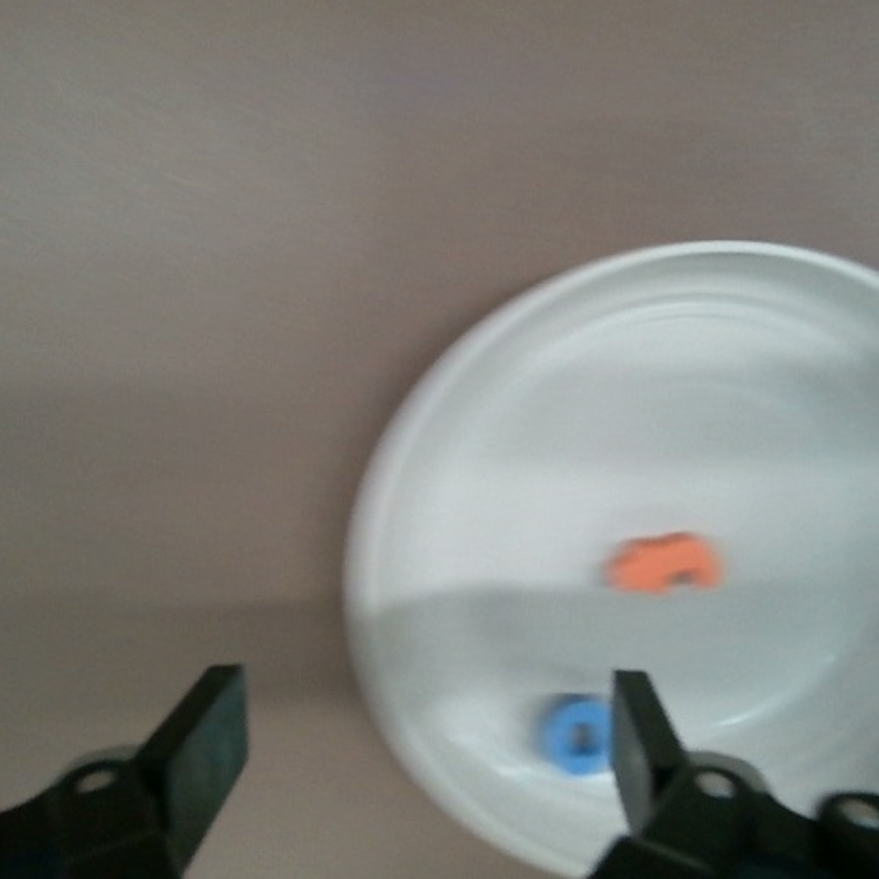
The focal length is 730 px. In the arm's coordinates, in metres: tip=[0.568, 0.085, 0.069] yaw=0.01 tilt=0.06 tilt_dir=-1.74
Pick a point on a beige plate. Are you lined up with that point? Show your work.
Beige plate: at (816, 354)
Spot straight below the gripper: (446, 591)
Offset right in the picture ≈ 0.108 m
Offset up in the picture ≈ 0.072 m
Picture right, in the arm's axes = (cos(yaw), sin(yaw)) = (cos(0.01), sin(0.01)) = (1.000, 0.010)
Picture up, in the arm's axes = (-sin(yaw), cos(yaw)) = (-0.010, 1.000)
Move = offset right × picture right + offset up × picture up = 0.108 × (1.000, 0.010) + 0.072 × (-0.010, 1.000) = (0.107, 0.073) m
Target = tip + move = (0.568, 0.085) + (0.107, 0.073) = (0.675, 0.158) m
Length of the move = √(0.107² + 0.073²) = 0.130 m
Lined up (within 0.02 m)? 0.130 ≥ 0.02, so no
